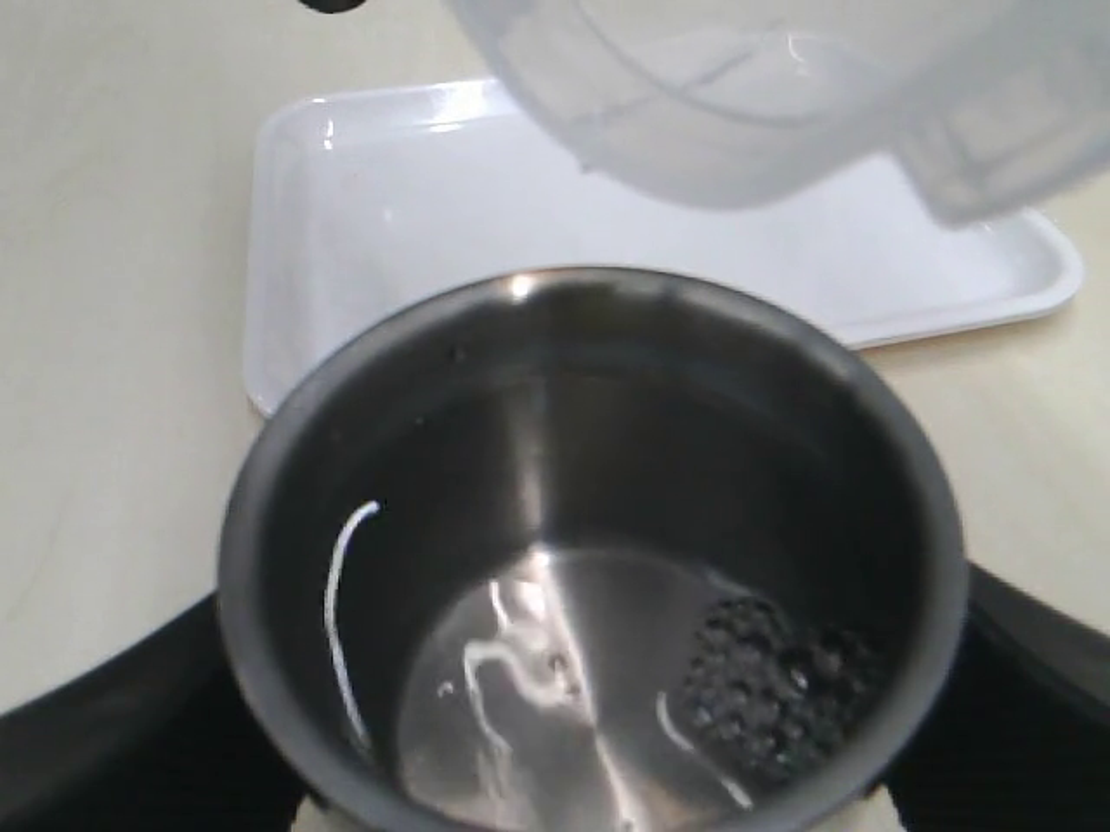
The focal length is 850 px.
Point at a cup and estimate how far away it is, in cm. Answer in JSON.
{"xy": [261, 522], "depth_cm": 8.6}
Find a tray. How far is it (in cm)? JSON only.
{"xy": [399, 193], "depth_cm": 32.7}
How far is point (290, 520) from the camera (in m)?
0.09
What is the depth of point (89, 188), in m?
0.33
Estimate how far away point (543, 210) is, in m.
0.32
